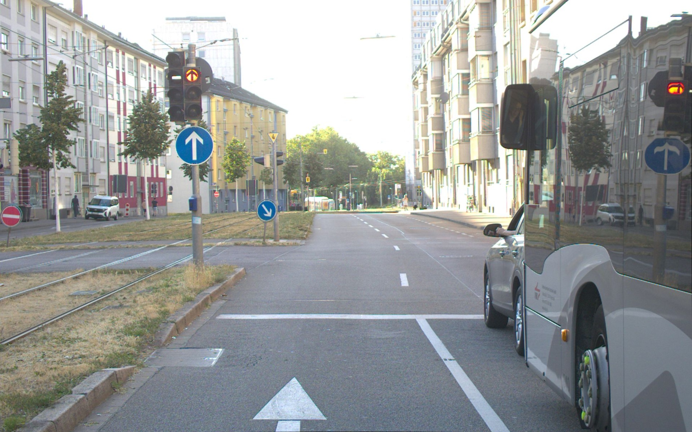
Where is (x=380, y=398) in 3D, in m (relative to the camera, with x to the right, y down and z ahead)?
(0.28, 1.41, 9.37)

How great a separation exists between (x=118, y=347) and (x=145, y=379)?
6.25ft

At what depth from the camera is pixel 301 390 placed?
32.1 ft

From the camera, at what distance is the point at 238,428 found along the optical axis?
824 centimetres

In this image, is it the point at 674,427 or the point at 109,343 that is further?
the point at 109,343

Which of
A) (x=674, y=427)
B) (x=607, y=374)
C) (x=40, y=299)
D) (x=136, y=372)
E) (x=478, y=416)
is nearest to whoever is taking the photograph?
(x=674, y=427)

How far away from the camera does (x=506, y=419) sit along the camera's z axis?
8.62 meters

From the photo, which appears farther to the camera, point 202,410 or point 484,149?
point 484,149

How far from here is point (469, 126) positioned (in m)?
75.0

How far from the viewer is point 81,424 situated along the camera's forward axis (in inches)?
316

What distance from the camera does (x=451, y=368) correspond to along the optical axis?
36.4 feet

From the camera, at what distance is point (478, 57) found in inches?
2944

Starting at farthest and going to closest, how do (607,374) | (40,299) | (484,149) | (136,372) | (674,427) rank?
(484,149), (40,299), (136,372), (607,374), (674,427)

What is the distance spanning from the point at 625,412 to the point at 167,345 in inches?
278

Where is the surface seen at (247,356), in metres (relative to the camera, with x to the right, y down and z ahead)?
(-0.93, 1.39, 11.90)

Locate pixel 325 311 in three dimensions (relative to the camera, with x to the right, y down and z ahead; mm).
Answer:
(-244, 1310, 16338)

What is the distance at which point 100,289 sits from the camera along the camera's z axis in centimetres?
2015

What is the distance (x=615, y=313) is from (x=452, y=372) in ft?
14.8

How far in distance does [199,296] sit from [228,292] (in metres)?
1.80

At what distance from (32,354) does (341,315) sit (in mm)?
5041

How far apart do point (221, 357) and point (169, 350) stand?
791mm

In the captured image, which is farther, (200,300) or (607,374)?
(200,300)

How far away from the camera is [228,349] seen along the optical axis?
12.6 meters
